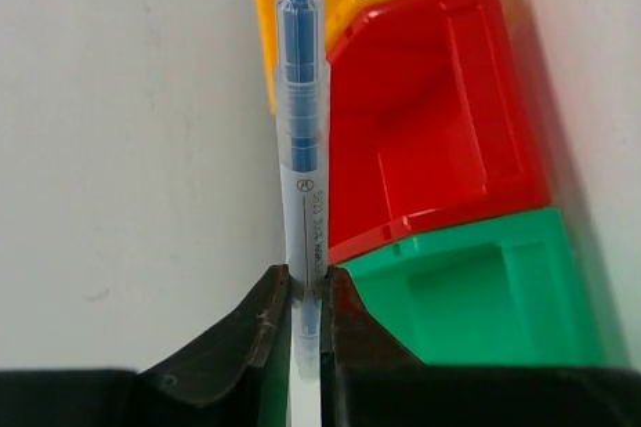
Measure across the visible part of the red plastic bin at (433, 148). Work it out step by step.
Physical span ~ 11.7 cm
Edges: (382, 4), (439, 226)
Span in pixels = sqrt((439 - 382)**2 + (226 - 4)**2) = 229 px
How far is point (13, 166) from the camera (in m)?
0.56
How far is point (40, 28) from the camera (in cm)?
54.8
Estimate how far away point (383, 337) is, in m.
0.10
